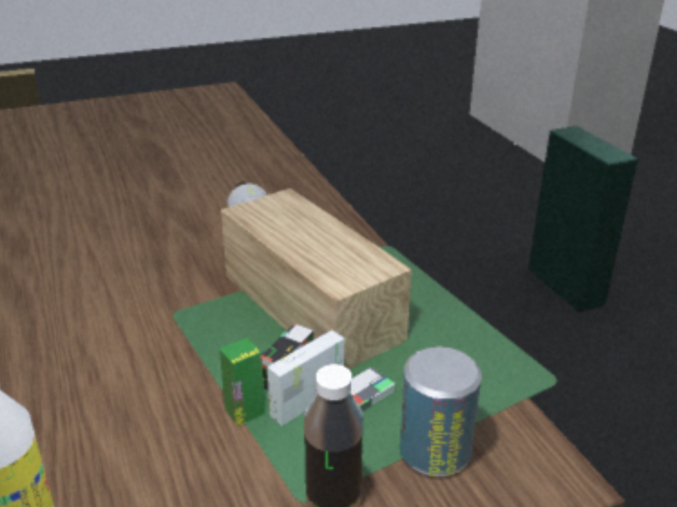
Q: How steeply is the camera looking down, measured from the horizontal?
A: 32 deg
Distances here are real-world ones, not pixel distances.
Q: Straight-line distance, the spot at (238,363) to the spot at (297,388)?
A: 3 inches
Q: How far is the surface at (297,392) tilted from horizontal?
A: 90 deg
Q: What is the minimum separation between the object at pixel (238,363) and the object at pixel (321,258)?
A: 4 inches
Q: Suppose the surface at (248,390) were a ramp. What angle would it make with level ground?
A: 90 deg
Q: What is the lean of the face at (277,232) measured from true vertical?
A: 90 deg
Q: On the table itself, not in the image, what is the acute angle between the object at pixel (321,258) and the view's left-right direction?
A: 54 deg
